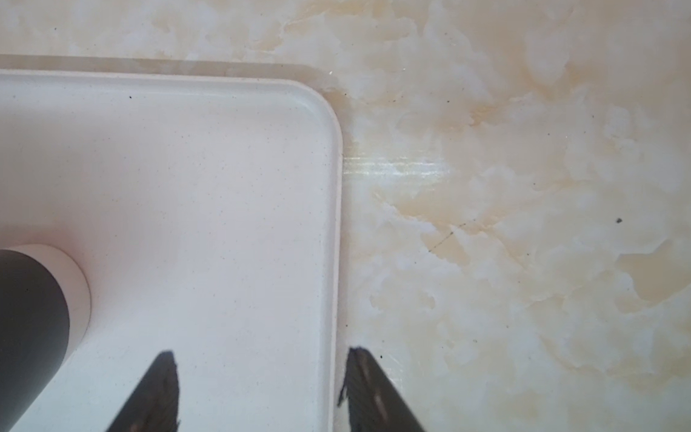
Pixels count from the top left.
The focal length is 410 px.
Q: Would you say the surface at <270, 109> or the surface at <31, 271> is farther from the camera? Tell me briefly.
A: That would be the surface at <270, 109>.
Q: What distance is the surface at <211, 64> from the camera at? Tell me briefly.
A: It's roughly 222 mm from the lens.
Q: Find the distance between the surface at <448, 93> and the camera. Tell me briefly.
A: 244 mm, roughly.
Q: How far away from the viewer does the surface at <389, 59> sit? Tell me briefly.
A: Roughly 237 mm from the viewpoint.
